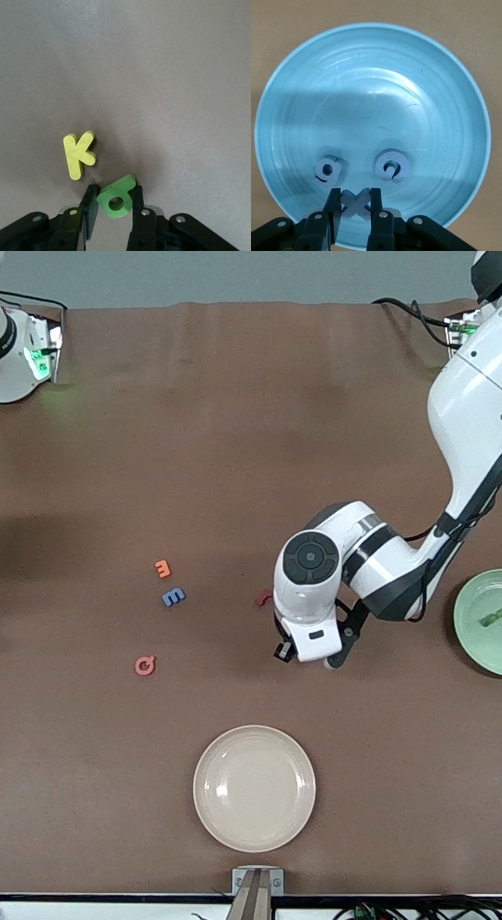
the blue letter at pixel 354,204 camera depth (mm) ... 152
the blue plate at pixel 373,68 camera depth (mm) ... 175
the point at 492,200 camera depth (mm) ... 200
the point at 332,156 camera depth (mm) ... 190
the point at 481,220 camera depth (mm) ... 204
